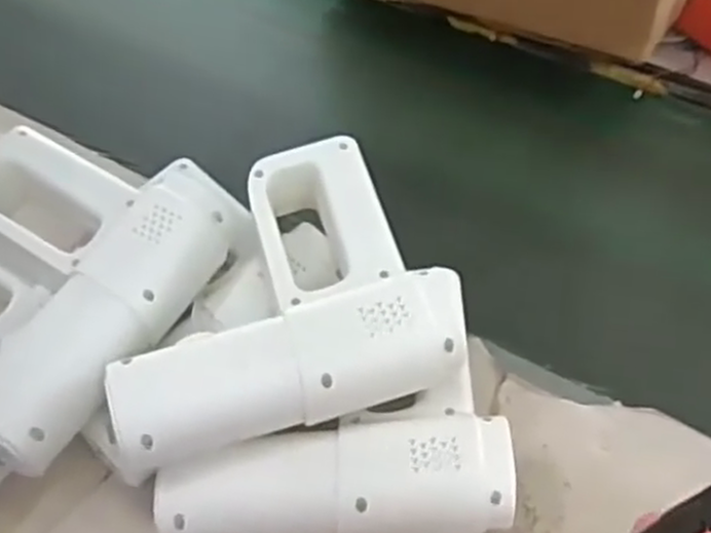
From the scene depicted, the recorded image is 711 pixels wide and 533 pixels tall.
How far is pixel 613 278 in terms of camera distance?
880 millimetres

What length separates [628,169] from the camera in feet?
2.84

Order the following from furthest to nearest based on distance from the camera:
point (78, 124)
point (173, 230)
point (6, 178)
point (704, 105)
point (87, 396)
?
point (704, 105), point (78, 124), point (6, 178), point (173, 230), point (87, 396)

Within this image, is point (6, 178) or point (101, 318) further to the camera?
point (6, 178)

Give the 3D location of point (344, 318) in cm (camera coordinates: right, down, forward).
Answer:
(-0.6, 3.1, 46.6)

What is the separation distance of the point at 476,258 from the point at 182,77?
0.37 meters

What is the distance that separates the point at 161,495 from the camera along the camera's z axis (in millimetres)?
452

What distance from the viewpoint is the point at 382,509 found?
452mm

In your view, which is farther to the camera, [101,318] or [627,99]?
[627,99]

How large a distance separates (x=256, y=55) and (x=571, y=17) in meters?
0.33

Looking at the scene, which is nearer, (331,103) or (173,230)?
(173,230)

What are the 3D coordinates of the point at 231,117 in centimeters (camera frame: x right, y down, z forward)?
(-12.9, -15.4, 82.7)

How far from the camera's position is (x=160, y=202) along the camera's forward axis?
52.5 cm

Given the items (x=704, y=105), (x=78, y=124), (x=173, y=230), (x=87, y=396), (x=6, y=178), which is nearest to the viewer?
(x=87, y=396)

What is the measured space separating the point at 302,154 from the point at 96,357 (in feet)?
0.64

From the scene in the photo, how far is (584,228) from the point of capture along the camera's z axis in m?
0.88

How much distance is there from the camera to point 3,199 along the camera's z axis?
1.872 feet

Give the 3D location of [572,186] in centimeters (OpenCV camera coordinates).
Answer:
(23.3, -8.6, 87.5)

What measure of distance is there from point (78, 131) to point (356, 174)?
340 mm

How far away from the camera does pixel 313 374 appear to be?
45.0 cm

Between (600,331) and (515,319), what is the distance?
0.300 feet

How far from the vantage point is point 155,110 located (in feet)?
2.63

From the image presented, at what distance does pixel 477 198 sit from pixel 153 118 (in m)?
0.35
